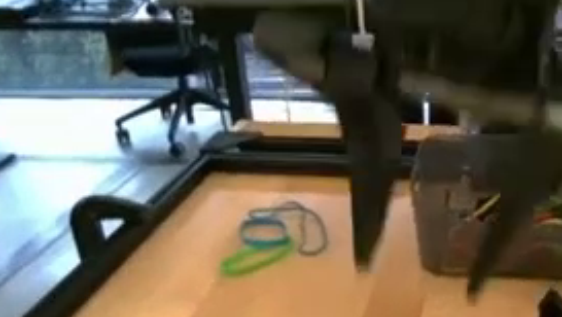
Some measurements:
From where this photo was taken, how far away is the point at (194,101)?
349.4 centimetres
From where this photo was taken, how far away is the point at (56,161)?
338.0 centimetres
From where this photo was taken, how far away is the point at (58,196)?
303.4 centimetres
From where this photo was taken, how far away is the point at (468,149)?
64.6 centimetres
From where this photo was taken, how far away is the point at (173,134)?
341.6 centimetres
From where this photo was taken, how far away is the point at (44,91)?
409.5 centimetres
